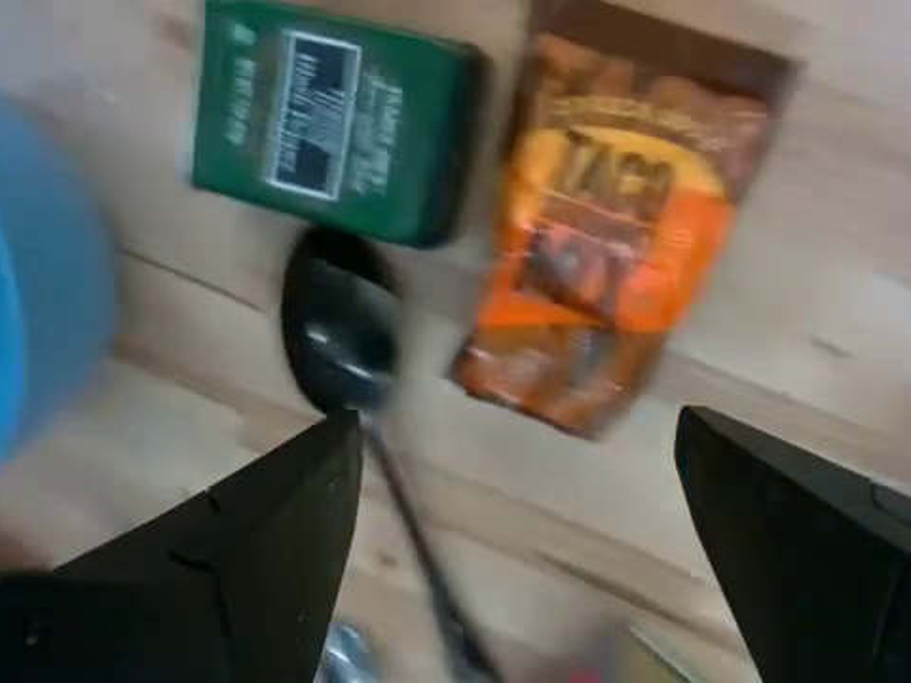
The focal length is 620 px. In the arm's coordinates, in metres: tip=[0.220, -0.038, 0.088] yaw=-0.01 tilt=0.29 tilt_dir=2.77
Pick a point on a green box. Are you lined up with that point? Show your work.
Green box: at (333, 116)
Going straight down, the gripper lands at: (582, 339)
Offset right in the picture: about -0.073 m
Offset up in the picture: about 0.062 m
Picture right, in the arm's axes = (cos(yaw), sin(yaw)) = (cos(-0.01), sin(-0.01)) = (1.000, -0.010)
Picture up, in the arm's axes = (-sin(yaw), cos(yaw)) = (0.010, 1.000)
Move = offset right * picture right + offset up * picture up = -0.073 * (1.000, -0.010) + 0.062 * (0.010, 1.000) = (-0.072, 0.063) m
Goal = tip + move = (0.220, -0.038) + (-0.072, 0.063) = (0.148, 0.025) m
Distance to move = sqrt((-0.072)^2 + 0.063^2) = 0.096 m
Lined up (within 0.02 m)? 0.096 >= 0.02, so no
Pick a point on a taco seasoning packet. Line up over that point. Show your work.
Taco seasoning packet: at (617, 241)
Going straight down, the gripper lands at: (582, 339)
Offset right in the picture: about 0.009 m
Offset up in the picture: about 0.028 m
Picture right, in the arm's axes = (cos(yaw), sin(yaw)) = (cos(-0.01), sin(-0.01)) = (1.000, -0.010)
Picture up, in the arm's axes = (-sin(yaw), cos(yaw)) = (0.010, 1.000)
Move = offset right * picture right + offset up * picture up = 0.009 * (1.000, -0.010) + 0.028 * (0.010, 1.000) = (0.009, 0.028) m
Goal = tip + move = (0.220, -0.038) + (0.009, 0.028) = (0.229, -0.010) m
Distance to move = sqrt(0.009^2 + 0.028^2) = 0.029 m
Lined up to begin with (within 0.02 m)? 0.029 >= 0.02, so no
